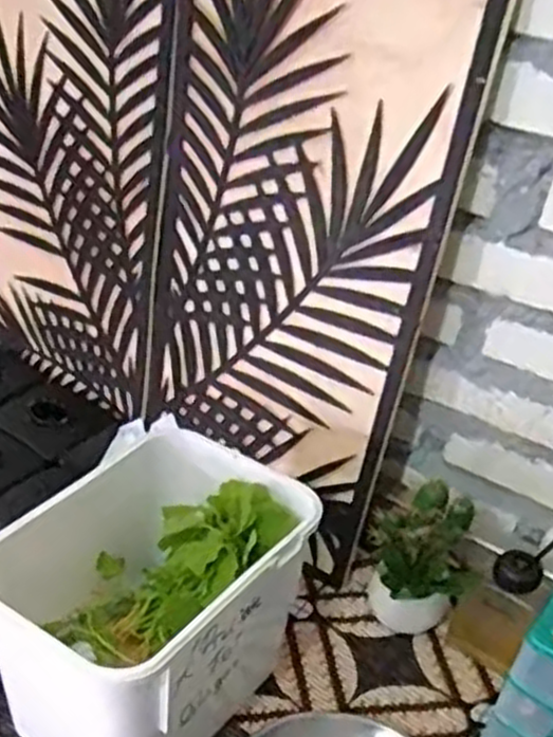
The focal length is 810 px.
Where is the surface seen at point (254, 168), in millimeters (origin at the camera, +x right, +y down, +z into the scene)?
(-25, -180, 807)

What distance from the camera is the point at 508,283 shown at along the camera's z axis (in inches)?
29.56

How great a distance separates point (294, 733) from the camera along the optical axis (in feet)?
2.24

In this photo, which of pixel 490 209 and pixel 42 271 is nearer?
pixel 490 209

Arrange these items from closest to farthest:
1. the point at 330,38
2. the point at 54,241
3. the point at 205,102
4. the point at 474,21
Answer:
the point at 474,21 < the point at 330,38 < the point at 205,102 < the point at 54,241

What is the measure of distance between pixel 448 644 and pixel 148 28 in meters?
0.67

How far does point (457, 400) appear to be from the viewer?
82.6cm

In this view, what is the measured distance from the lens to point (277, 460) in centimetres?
88.6

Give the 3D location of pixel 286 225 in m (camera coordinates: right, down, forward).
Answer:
(0.005, -0.129, 0.811)

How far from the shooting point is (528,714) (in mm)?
646

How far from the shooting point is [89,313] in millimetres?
980

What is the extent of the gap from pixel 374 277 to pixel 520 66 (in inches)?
7.53

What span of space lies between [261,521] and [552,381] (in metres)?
0.28

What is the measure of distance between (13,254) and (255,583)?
0.61 metres

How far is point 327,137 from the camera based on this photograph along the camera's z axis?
76.4 cm

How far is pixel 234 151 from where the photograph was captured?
807mm

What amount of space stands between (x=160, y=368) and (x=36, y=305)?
0.700ft

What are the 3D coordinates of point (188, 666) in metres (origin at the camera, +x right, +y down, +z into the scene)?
(-0.068, 0.233, 0.608)

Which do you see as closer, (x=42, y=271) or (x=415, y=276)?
(x=415, y=276)

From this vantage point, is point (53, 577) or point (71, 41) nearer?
point (53, 577)

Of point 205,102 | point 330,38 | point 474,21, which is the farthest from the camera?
point 205,102

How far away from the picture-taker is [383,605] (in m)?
0.85

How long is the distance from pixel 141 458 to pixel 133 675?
0.811 feet
